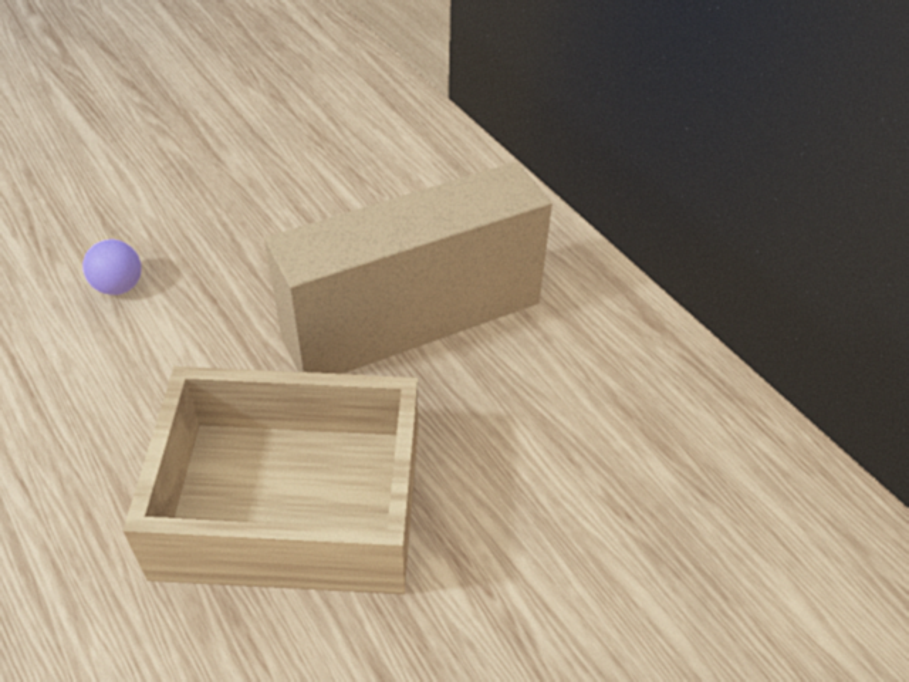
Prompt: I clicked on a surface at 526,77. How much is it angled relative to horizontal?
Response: ~90 deg.

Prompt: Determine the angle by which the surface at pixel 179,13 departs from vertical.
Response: ~90 deg.

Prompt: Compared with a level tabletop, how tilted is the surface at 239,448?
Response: ~0 deg.

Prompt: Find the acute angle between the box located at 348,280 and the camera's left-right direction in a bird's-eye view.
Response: ~26 deg.

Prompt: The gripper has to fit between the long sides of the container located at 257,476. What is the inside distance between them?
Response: ~9.5 centimetres.

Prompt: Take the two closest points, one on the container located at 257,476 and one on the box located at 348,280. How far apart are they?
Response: ~3.3 centimetres.

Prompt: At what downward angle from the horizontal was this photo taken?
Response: ~49 deg.

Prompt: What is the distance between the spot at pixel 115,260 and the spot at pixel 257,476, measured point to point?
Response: ~20.0 centimetres.

